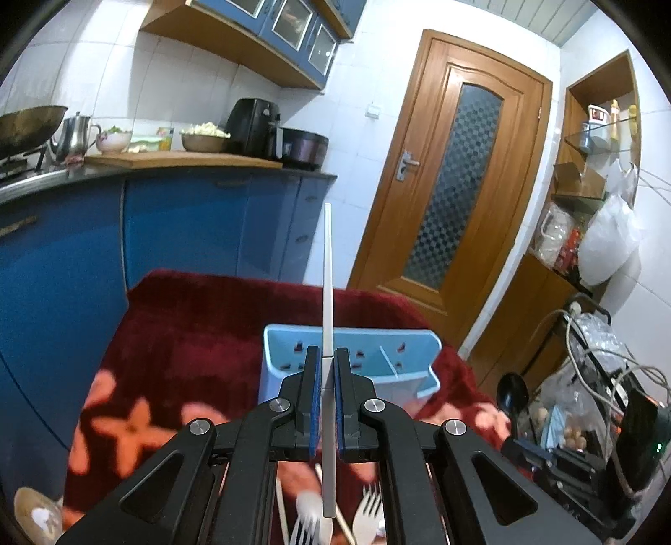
- Of the spot at [331, 182] and the spot at [416, 313], which is a longer way from the camera?
- The spot at [331, 182].
- Give the pixel coordinates of the wooden door.
- [457, 185]
